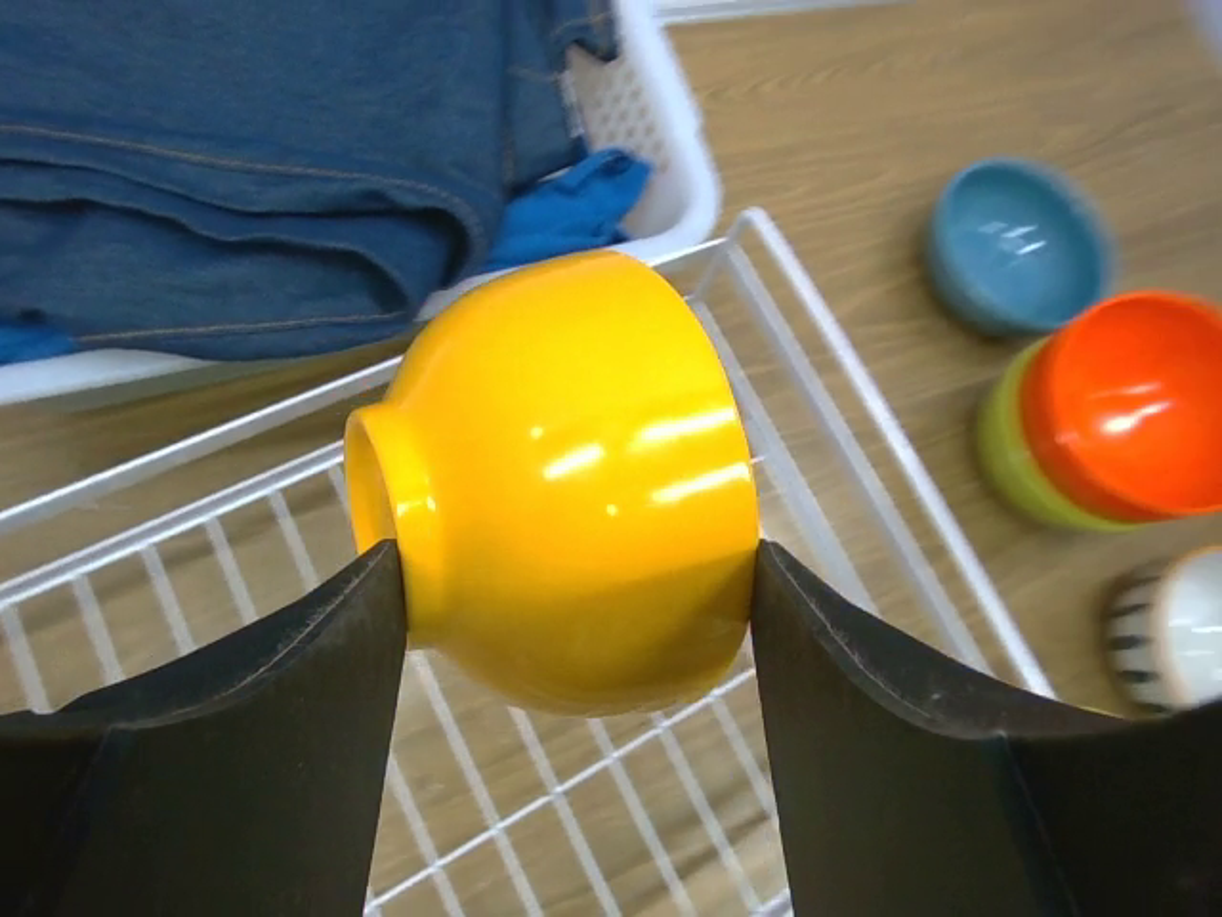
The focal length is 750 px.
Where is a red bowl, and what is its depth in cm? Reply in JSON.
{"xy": [1121, 390], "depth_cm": 38.2}
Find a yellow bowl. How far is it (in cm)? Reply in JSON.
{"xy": [548, 459], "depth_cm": 12.6}
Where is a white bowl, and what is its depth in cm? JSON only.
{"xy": [1165, 619], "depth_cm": 37.9}
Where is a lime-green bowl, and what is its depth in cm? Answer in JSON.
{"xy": [1007, 463], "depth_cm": 39.5}
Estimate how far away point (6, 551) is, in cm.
32.9
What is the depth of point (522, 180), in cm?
33.1
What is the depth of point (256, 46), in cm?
30.1
